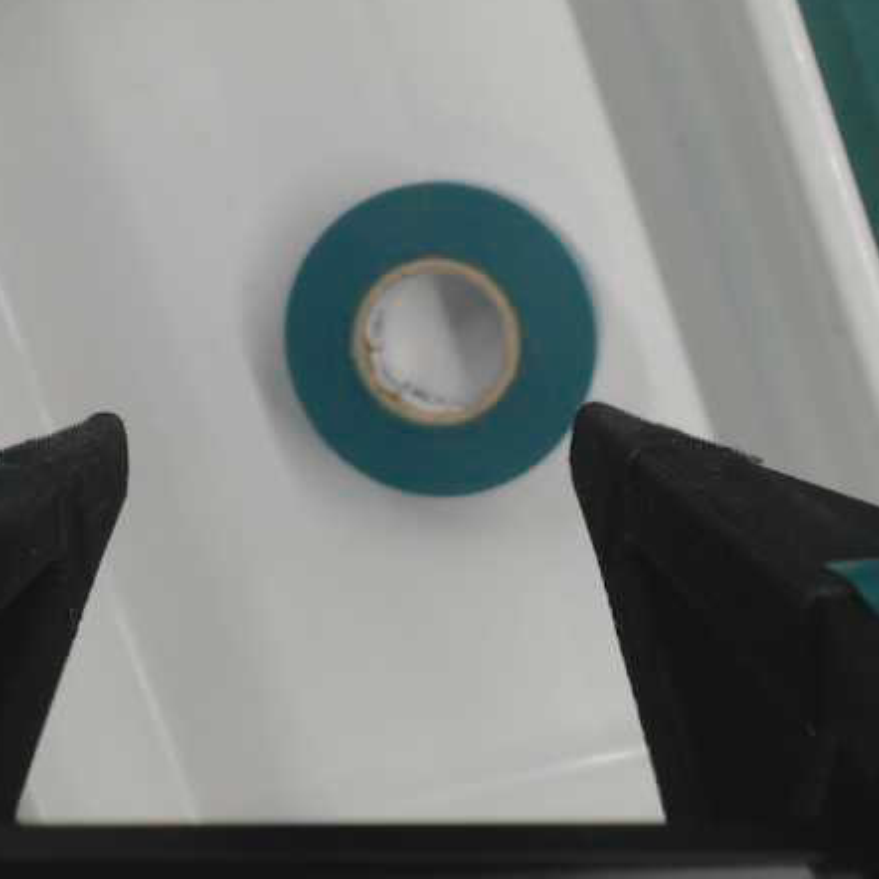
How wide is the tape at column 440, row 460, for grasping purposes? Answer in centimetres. Approximately 7.0 centimetres
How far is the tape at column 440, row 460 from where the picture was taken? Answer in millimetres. Approximately 283 millimetres
